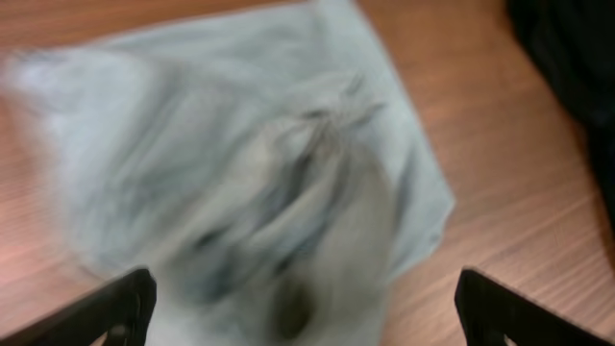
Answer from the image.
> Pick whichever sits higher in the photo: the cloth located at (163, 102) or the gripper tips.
In the photo, the cloth located at (163, 102) appears higher than the gripper tips.
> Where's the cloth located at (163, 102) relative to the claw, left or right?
In the photo, the cloth located at (163, 102) is found to the left of the gripper.
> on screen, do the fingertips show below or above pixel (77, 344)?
The fingertips appear above pixel (77, 344) in the shot.
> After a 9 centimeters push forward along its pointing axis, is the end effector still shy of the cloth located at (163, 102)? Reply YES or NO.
YES
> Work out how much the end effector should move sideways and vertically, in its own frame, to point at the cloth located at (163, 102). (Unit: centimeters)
To line the gripper up with the cloth located at (163, 102) in its own frame, it should move 8.9 centimeters to the left and 2.7 centimeters up.
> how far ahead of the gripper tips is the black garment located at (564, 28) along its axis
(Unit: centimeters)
Counting only the direction the gripper points, the black garment located at (564, 28) is ahead of the jaw tips by 25.3 centimeters.
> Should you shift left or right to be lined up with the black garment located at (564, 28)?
The lateral correction needed for the black garment located at (564, 28) is to the right.
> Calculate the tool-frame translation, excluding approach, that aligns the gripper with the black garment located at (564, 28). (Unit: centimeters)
In the tool frame, pointing the fingers straight at the black garment located at (564, 28) calls for a shift of 24.3 centimeters to the right and 6.7 centimeters up.
